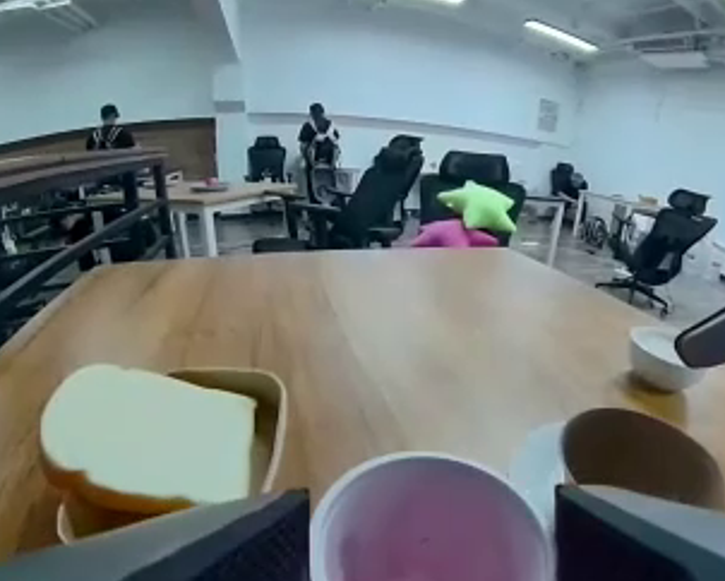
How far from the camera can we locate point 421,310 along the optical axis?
1.716 ft

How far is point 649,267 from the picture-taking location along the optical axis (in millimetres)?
2237

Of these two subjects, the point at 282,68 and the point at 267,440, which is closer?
the point at 267,440

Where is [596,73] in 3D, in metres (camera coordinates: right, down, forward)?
(3.916, -3.994, 5.015)

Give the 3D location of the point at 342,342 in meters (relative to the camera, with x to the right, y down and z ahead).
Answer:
(-0.025, 0.061, 0.432)

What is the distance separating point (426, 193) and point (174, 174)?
4.390 meters

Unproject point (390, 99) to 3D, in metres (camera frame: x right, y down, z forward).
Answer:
(0.335, -2.909, 5.196)

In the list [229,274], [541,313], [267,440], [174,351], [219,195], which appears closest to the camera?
[267,440]

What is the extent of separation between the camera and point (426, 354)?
406 mm

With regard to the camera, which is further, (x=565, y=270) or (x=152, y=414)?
(x=565, y=270)

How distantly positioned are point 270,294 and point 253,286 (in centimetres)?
4.8

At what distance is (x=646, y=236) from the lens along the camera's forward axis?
2.159 m

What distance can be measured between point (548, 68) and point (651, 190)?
289.1 centimetres

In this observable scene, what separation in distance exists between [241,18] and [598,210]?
5.940 metres

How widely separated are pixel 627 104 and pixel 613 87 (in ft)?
1.529

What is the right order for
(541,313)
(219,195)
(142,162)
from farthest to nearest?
(219,195) → (142,162) → (541,313)

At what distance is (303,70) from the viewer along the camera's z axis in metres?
4.818

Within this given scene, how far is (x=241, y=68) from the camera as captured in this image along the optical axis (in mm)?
4448

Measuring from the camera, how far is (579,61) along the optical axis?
5.316 metres

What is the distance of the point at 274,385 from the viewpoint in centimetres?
27.4

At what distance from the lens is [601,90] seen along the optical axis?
4964mm

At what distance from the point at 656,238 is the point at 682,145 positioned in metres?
3.302
